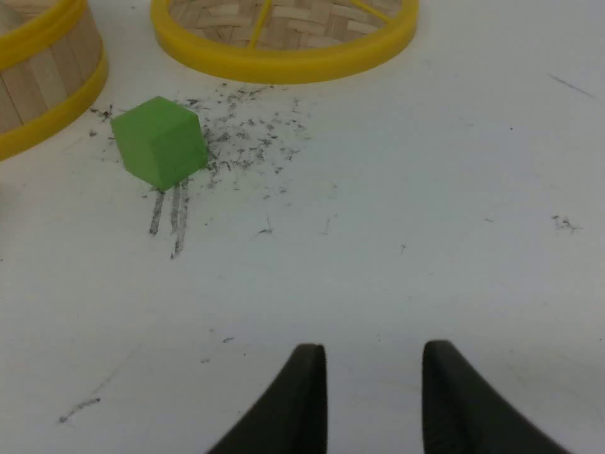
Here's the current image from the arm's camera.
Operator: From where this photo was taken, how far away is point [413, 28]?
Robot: 45.2 cm
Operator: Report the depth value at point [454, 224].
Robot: 30.5 cm
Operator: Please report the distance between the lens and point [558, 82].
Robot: 40.5 cm
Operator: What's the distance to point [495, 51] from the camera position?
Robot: 44.2 cm
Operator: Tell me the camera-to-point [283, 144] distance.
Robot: 36.4 cm
